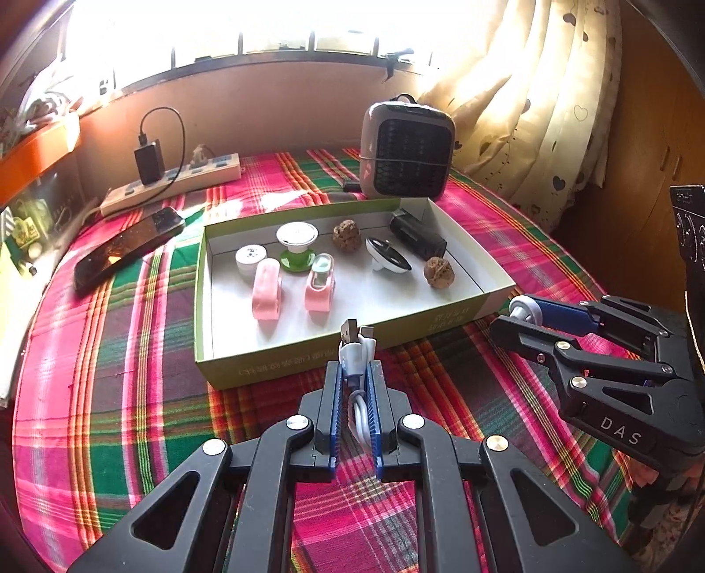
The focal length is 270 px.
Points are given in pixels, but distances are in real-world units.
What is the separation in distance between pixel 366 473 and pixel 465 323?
5.55 inches

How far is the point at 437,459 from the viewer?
61 millimetres

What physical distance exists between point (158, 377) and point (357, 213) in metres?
0.232

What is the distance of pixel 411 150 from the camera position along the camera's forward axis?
0.280 metres

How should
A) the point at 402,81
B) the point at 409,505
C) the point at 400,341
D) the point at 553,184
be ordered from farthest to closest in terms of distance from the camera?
1. the point at 553,184
2. the point at 402,81
3. the point at 400,341
4. the point at 409,505

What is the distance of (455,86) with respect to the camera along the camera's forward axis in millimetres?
410

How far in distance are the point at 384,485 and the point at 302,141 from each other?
583 mm

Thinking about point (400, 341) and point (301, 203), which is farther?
point (301, 203)

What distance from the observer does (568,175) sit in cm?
58.3

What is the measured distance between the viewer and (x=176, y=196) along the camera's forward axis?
12.97 inches

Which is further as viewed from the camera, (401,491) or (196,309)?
(196,309)

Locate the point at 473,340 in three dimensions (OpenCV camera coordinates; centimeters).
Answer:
(9.7, 3.3, 20.0)

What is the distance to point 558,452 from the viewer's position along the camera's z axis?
0.438 ft

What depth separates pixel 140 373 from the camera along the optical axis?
0.149 m

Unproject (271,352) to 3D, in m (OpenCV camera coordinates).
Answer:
(-0.044, 0.028, 0.139)

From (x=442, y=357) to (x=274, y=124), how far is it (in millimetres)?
522

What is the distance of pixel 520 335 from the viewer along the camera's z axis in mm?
123

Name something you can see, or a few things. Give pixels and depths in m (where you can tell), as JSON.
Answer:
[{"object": "dark grille", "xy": [406, 152], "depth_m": 0.281}, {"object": "black rectangular block", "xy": [417, 236], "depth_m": 0.248}, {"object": "small white round cap", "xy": [250, 259], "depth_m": 0.209}, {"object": "coiled white USB cable", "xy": [355, 353]}, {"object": "dark phone", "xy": [128, 249], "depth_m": 0.223}, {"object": "black-and-white oval fob", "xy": [388, 260], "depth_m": 0.220}]
